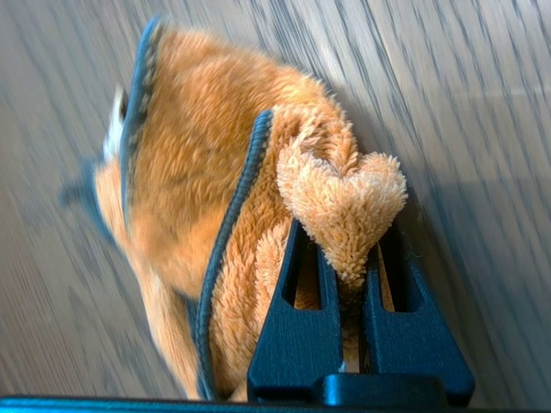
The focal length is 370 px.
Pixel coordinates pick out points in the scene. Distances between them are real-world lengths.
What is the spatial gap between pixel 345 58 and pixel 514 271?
8.6cm

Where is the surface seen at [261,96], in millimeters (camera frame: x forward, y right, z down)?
(124, -4, -37)

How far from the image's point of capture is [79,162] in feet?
0.636

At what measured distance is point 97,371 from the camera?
0.241 metres

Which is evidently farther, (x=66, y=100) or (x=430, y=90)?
(x=66, y=100)

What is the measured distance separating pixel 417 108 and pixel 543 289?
6.8 cm

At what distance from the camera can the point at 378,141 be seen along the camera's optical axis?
11.8 centimetres

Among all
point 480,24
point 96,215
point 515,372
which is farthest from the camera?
point 96,215

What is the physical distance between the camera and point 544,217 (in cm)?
10.0

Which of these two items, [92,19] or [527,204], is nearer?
[527,204]

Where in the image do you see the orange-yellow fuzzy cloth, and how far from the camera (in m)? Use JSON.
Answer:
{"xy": [185, 189], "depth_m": 0.140}

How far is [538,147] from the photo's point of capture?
9.6 cm

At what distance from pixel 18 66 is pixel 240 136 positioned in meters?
0.137

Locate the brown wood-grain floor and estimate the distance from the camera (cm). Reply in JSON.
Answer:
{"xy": [517, 171], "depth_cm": 10.0}

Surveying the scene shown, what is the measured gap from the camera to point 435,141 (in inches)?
4.30

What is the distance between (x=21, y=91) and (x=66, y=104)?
0.032 meters

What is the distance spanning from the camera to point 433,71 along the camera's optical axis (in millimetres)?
104

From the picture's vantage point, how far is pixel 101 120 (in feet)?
0.585

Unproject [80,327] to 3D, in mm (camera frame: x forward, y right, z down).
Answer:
(236, -117, 74)
